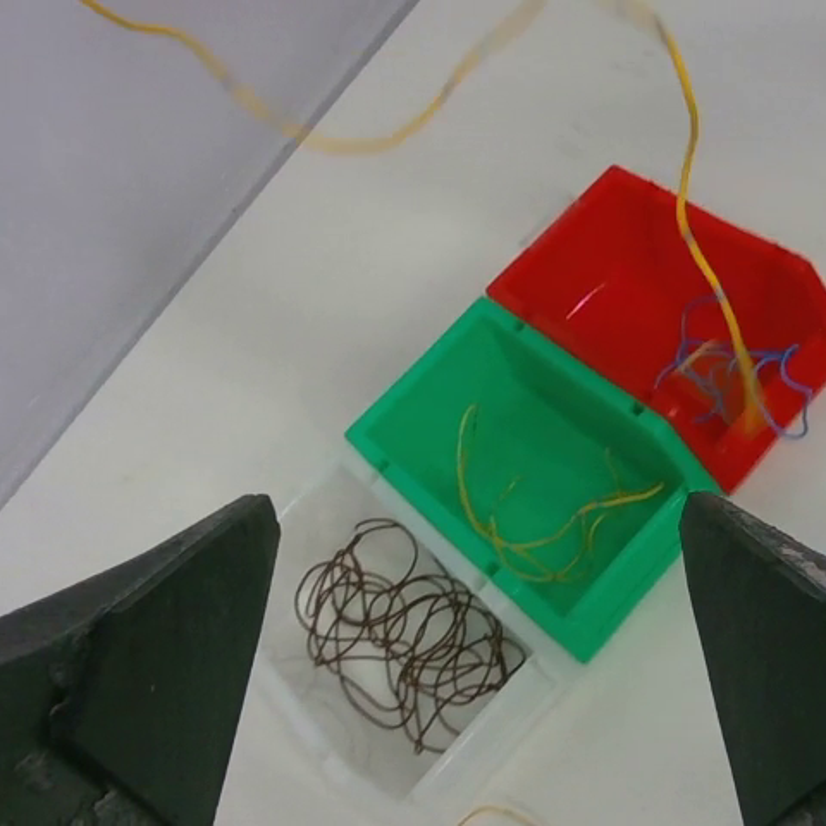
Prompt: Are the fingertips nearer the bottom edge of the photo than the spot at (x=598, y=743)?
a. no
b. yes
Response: a

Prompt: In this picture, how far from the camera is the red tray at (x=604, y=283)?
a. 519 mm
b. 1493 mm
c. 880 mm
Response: a

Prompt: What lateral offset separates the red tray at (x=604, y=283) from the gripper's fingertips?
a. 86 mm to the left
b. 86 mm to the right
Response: b

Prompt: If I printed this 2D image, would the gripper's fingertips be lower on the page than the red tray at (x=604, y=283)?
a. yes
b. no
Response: a

